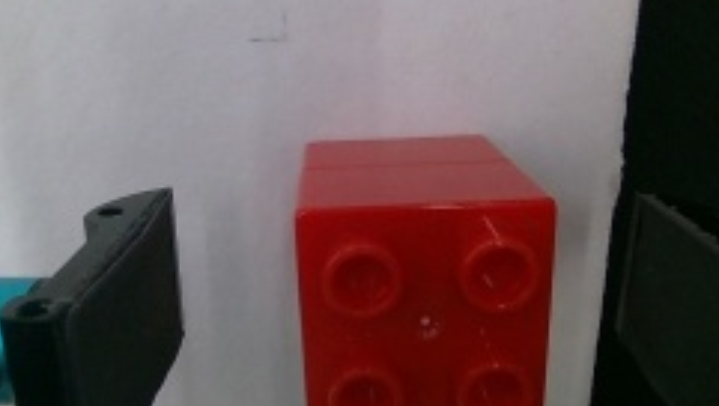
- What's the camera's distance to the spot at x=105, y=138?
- Roughly 11.3 cm.
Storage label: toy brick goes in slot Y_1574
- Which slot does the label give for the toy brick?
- Slot Y_1574
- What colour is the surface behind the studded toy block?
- The surface behind it is white.
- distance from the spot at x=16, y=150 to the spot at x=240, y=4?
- Roughly 4.8 cm.
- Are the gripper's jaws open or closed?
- The gripper's jaws are open.
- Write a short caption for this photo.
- A red studded toy brick sits between the dark jaws of a gripper.
